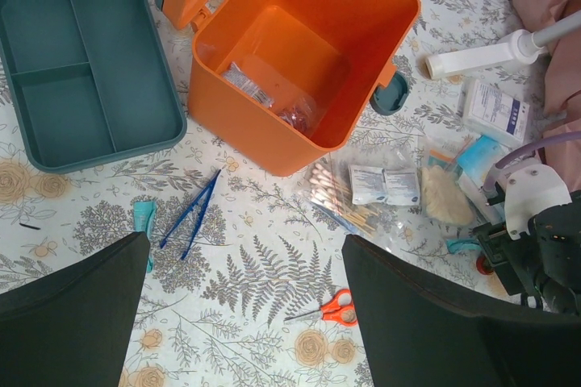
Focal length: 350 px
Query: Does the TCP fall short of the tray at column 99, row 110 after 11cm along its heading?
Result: yes
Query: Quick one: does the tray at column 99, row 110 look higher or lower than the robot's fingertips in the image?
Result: higher
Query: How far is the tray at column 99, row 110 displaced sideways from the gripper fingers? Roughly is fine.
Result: 16cm to the left
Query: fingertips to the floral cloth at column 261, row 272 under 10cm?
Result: no
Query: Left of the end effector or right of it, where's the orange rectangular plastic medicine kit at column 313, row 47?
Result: right
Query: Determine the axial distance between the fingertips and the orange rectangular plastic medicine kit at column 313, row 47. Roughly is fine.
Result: 37cm
